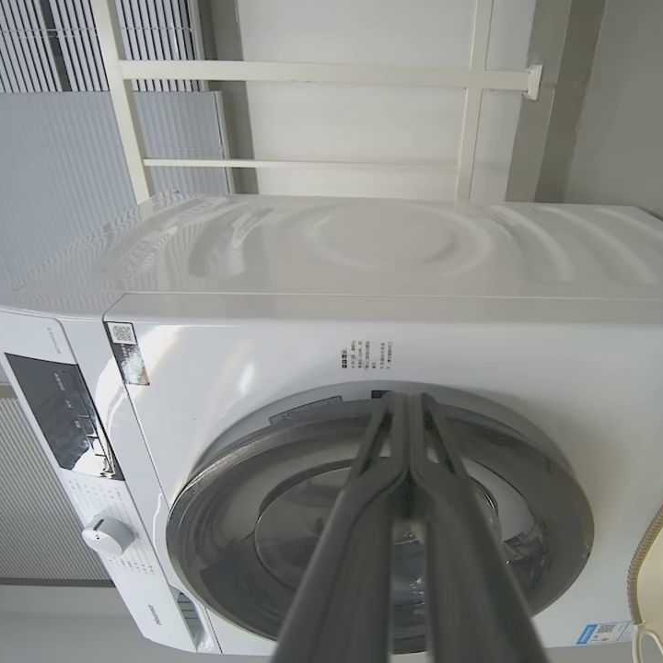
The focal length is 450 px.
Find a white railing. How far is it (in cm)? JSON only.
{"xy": [474, 79], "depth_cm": 98.6}
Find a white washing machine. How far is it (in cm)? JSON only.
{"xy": [204, 339], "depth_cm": 38.4}
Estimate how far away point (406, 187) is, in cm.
113.0
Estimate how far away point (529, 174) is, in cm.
102.9
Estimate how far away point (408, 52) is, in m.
0.998
